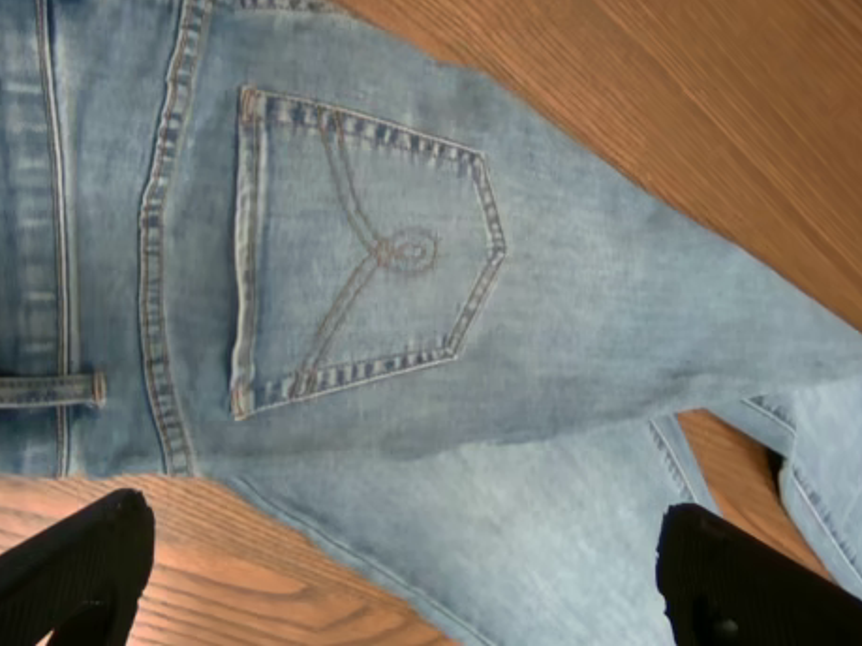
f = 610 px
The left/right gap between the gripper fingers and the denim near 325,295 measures 4 centimetres to the left.
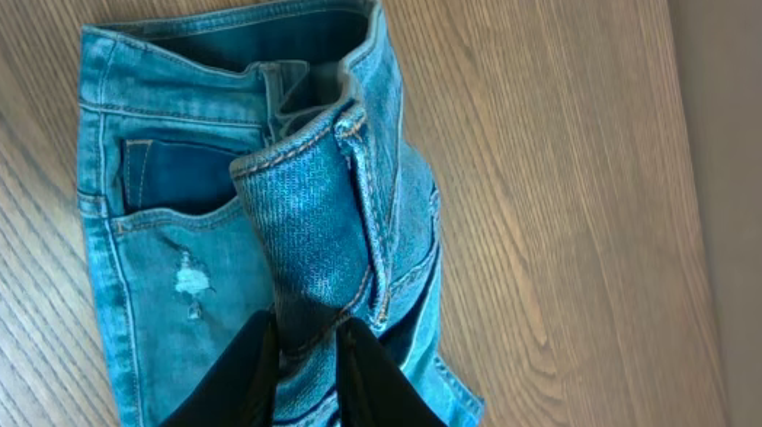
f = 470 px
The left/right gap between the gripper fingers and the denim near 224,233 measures 5 centimetres to the left.
